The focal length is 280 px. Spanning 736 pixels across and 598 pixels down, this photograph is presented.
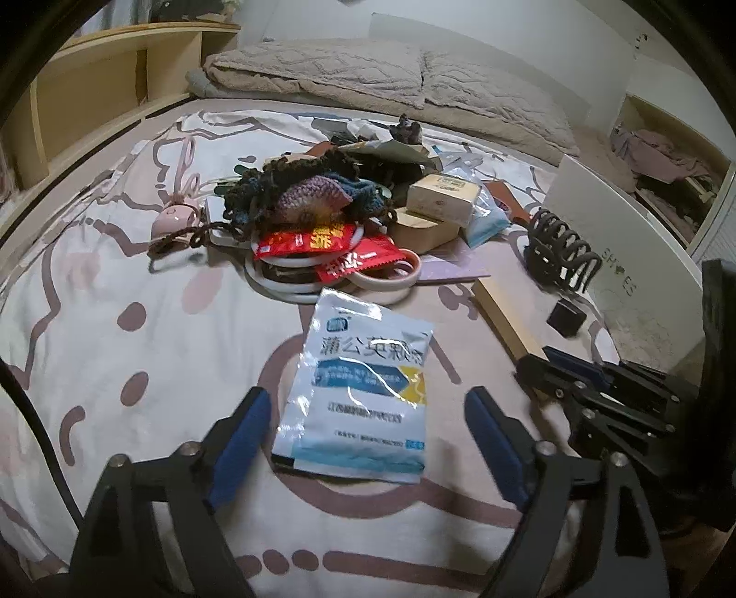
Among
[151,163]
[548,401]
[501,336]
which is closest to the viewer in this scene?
[548,401]

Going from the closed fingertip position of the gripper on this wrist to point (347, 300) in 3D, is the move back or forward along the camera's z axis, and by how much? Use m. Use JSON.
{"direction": "forward", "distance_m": 0.028}

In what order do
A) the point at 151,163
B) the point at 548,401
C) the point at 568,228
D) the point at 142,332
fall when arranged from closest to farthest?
the point at 142,332 < the point at 548,401 < the point at 568,228 < the point at 151,163

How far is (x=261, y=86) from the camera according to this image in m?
0.594

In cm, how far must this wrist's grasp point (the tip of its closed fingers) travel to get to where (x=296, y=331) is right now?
5.3

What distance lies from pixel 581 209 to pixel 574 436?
293 mm

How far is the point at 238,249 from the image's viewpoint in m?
0.193

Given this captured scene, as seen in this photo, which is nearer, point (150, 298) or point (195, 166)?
point (150, 298)

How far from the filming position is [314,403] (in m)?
0.115

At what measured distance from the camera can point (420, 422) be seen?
0.118 metres

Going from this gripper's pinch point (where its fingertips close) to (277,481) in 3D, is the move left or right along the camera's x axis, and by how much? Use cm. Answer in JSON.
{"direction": "left", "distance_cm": 3.6}

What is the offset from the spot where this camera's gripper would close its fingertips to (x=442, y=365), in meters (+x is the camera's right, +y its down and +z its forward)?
(0.046, -0.005, 0.028)

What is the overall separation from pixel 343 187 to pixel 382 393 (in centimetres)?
13.3

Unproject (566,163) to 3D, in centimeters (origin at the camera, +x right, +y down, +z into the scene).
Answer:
(27.2, -20.5, 26.8)

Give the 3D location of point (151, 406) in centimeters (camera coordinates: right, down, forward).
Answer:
(-10.4, 4.5, 10.4)

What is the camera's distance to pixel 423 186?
0.204 m

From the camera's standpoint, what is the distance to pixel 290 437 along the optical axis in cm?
10.4

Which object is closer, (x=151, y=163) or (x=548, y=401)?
(x=548, y=401)

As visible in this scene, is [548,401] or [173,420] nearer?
[173,420]

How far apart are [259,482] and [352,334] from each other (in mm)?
83

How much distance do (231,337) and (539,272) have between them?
26.7 cm

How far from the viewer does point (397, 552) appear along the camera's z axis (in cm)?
8.9

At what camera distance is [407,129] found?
10.68 inches

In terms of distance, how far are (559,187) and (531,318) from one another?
239 mm

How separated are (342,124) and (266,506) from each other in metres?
0.351

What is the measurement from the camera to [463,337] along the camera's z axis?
0.175 meters

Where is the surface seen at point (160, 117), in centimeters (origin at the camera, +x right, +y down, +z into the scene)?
(-53.0, -51.1, 44.8)
